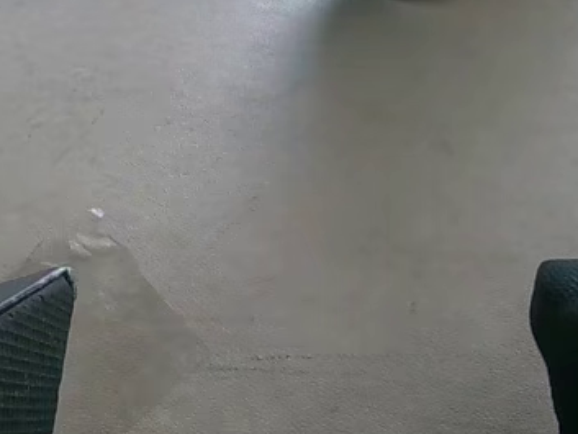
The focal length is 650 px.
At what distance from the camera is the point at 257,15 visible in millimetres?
206

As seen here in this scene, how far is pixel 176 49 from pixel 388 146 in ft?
0.254

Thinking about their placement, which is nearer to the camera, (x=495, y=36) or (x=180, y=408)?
(x=180, y=408)

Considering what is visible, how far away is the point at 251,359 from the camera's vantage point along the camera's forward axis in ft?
0.389

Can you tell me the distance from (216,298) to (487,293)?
52 mm

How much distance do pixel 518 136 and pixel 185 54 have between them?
0.319 feet

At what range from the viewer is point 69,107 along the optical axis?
0.179 meters

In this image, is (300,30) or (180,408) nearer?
(180,408)

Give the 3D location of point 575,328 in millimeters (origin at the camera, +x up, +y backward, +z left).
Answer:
(-14, -85, -36)

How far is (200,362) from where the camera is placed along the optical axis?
11.9 cm

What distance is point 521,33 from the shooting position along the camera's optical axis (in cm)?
18.6

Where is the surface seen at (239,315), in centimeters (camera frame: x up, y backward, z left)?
(-1.9, -12.6, 1.0)

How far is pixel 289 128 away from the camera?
0.542 ft

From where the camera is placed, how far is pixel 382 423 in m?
0.108

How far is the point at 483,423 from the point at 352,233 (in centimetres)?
4.7

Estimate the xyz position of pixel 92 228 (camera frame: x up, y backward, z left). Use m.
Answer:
(-0.003, -0.145, 0.045)

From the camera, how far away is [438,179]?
147mm

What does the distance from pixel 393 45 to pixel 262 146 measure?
54 millimetres

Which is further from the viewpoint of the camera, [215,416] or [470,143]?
[470,143]

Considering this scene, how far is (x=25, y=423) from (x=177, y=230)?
7.0 centimetres

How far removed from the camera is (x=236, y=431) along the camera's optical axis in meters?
0.109
